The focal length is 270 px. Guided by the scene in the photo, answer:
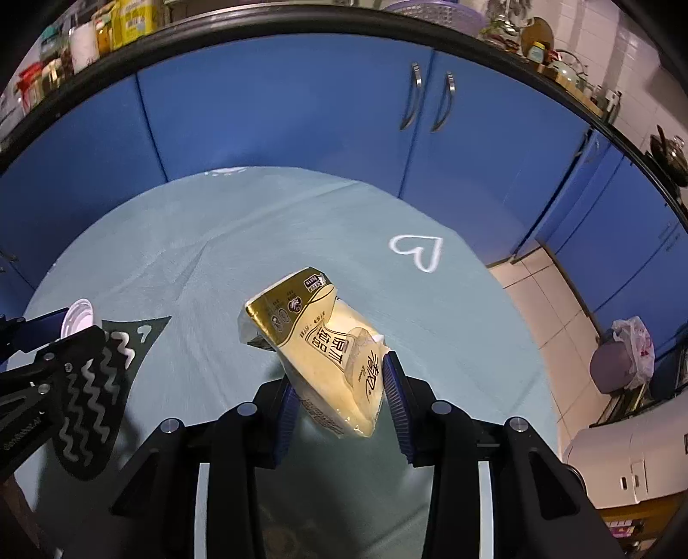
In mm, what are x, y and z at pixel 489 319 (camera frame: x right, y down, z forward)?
(111, 21, 179)

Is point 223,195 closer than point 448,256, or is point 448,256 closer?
point 448,256

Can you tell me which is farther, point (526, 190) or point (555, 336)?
point (555, 336)

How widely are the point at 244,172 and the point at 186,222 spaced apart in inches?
3.77

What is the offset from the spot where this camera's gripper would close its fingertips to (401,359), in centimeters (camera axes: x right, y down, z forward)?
(3.5, 0.5, 2.9)

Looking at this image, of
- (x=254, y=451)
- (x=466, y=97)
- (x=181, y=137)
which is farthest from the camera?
(x=466, y=97)

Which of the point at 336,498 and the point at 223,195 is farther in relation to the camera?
the point at 223,195

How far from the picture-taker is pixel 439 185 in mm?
484

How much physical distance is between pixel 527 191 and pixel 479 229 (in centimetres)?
21.3

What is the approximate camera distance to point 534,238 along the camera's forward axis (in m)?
0.925

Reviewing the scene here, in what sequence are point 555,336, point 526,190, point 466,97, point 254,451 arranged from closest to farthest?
point 254,451 < point 466,97 < point 526,190 < point 555,336

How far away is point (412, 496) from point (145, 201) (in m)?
0.373

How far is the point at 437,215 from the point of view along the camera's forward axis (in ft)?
1.863

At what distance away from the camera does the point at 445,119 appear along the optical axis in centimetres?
33.4

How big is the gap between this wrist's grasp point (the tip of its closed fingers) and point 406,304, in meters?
0.073

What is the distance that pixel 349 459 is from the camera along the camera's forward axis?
123 millimetres

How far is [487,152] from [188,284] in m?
0.575

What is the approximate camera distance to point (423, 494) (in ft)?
0.362

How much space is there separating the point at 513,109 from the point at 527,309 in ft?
2.770

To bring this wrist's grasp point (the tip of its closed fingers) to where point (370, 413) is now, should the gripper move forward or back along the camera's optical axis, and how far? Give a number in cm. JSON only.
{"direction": "back", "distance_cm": 3.1}

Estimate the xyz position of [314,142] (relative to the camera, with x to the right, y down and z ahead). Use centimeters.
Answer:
(-4.0, -20.3, 31.8)

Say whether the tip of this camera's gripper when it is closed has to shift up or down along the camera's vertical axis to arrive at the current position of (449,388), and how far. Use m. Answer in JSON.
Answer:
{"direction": "down", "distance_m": 0.023}

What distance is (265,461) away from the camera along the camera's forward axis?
0.201 feet

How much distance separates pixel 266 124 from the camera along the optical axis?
0.270 m

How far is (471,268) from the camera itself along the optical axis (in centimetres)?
20.6

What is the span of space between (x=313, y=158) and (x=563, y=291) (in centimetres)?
135.1

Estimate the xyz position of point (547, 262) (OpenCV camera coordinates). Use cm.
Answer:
(108.4, -15.5, 109.4)
